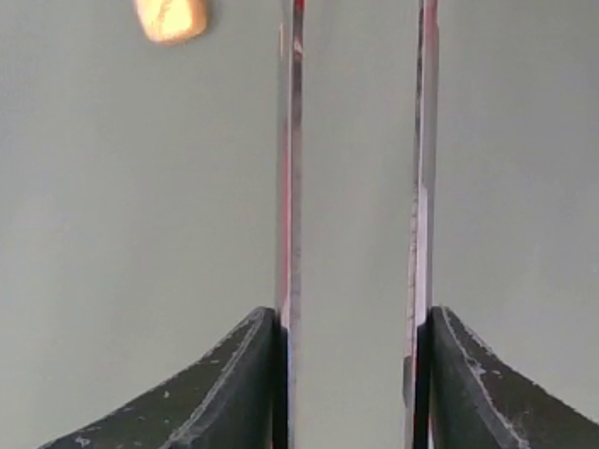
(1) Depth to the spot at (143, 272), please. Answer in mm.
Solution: Around 317 mm
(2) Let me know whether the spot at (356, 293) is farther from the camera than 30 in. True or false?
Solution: False
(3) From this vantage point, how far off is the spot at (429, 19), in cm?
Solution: Around 28.3 cm
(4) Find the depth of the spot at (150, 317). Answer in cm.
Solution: Around 31.9 cm
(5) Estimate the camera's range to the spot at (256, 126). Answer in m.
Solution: Around 0.300 m
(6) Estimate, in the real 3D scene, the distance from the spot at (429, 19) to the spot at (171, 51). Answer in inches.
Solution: Around 4.5 in
